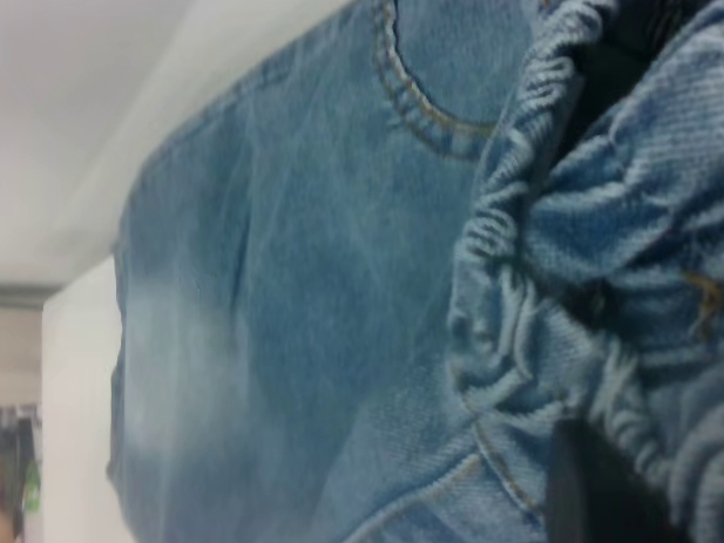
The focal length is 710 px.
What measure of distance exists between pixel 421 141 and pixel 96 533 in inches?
24.39

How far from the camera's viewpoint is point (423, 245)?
0.229 m

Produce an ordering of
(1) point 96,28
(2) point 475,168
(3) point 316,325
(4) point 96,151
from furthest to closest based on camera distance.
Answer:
(4) point 96,151, (1) point 96,28, (3) point 316,325, (2) point 475,168

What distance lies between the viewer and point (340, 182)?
0.268 metres

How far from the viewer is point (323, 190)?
0.278 metres

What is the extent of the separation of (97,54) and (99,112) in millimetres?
84

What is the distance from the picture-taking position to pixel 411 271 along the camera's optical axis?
0.233 meters

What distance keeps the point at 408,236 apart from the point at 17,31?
0.296 meters

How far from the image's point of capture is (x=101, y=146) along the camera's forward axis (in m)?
0.566

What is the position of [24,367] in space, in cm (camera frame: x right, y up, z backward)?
(-47.8, -13.6, -101.8)

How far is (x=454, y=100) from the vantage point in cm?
21.8

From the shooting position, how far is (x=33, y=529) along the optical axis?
0.955 m

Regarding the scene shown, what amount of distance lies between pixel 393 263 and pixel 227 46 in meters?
0.236

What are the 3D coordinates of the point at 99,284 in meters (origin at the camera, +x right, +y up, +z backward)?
(-0.263, -0.013, -0.720)

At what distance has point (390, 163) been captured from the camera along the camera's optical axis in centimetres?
24.3

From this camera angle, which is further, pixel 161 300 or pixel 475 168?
pixel 161 300

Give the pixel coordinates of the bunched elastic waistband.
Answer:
(543, 259)

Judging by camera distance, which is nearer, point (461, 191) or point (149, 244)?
point (461, 191)
